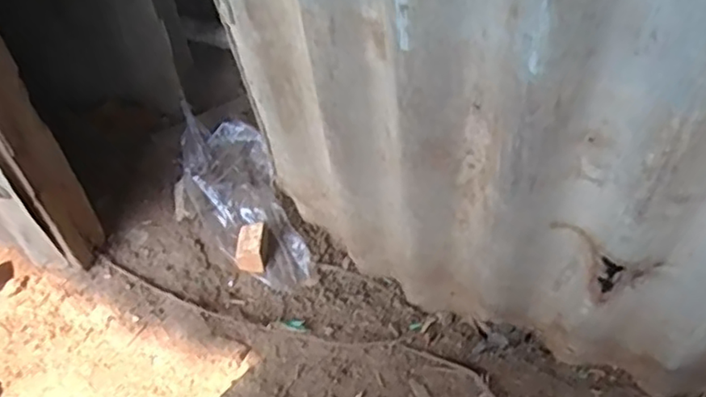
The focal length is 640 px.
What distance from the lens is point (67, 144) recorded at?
77.8 centimetres

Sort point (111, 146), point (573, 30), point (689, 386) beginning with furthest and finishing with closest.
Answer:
point (111, 146), point (689, 386), point (573, 30)

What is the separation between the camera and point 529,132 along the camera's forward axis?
383 millimetres

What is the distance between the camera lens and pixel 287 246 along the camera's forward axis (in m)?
0.71

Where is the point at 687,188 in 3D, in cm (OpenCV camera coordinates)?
(19.4, -0.6, 37.7)

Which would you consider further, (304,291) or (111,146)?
(111,146)

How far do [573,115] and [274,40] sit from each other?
0.767 ft

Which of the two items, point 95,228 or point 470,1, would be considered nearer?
point 470,1

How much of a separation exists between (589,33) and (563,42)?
1.3 centimetres

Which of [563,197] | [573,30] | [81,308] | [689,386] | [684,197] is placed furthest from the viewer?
[81,308]

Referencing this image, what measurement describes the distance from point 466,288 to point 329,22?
0.31 metres

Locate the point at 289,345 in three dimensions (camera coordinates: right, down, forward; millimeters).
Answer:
(-64, 149, 651)

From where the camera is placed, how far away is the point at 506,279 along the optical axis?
1.763 feet

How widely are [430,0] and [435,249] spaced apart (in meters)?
0.26

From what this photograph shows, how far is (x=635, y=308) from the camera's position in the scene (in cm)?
52.5

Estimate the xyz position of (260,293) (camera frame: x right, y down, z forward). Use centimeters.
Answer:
(-10.0, 10.2, 69.2)

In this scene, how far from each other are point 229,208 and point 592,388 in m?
0.42

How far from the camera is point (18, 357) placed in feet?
2.10

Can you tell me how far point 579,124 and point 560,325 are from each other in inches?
10.43

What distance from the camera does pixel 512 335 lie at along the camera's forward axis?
2.084 ft

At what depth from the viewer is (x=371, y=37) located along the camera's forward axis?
428mm

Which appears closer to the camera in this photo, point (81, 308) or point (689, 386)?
point (689, 386)

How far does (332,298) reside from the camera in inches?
27.05
